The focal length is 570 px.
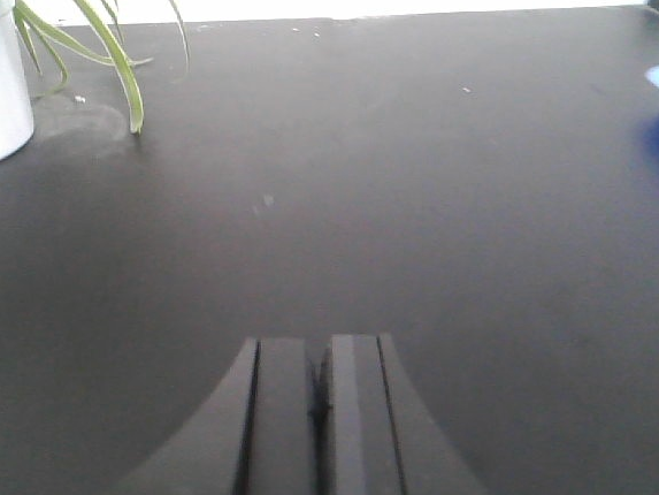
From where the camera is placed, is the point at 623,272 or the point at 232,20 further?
the point at 232,20

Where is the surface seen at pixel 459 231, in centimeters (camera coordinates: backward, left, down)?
(-38.0, -8.6, -1.0)

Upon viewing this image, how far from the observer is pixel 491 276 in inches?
13.45

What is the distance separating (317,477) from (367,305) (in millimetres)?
243

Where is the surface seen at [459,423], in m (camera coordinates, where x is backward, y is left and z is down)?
(-0.260, -0.058, 0.079)

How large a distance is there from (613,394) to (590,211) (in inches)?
6.40

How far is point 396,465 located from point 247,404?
0.026m

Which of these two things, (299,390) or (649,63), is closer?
(299,390)

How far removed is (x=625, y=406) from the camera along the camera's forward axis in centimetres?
26.5

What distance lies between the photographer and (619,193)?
16.18 inches

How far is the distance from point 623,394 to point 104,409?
243 mm

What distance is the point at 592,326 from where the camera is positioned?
0.307m

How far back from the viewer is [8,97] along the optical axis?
0.470 m

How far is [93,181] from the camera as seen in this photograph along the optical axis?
1.473ft

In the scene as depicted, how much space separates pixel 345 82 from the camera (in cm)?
61.1

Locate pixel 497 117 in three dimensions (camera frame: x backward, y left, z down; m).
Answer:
(-0.526, -0.155, -0.119)

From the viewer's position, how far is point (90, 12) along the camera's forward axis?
510mm

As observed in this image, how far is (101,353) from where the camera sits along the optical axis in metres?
0.298

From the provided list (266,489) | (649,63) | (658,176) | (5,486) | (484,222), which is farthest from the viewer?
(649,63)

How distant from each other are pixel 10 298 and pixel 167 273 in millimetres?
90

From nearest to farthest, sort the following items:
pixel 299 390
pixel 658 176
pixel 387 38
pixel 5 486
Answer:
pixel 299 390 < pixel 5 486 < pixel 658 176 < pixel 387 38

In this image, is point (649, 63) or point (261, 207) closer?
point (261, 207)

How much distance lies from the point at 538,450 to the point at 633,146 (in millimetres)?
319
